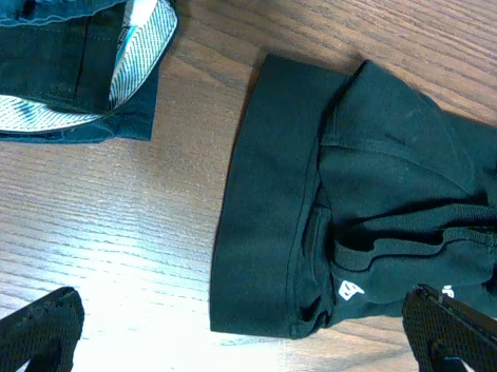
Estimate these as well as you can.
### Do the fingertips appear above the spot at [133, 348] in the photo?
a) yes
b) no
a)

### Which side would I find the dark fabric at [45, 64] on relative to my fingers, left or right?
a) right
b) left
b)

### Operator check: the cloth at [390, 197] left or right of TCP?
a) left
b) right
b)

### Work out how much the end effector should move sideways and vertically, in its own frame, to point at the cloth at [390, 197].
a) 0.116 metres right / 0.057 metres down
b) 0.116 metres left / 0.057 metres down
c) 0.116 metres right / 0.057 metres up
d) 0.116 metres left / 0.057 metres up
a)

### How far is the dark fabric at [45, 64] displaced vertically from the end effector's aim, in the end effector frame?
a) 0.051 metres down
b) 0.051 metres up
b)

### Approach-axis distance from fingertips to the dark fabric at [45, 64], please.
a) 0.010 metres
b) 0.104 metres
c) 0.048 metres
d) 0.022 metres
b)

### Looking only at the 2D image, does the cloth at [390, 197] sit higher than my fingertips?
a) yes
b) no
a)

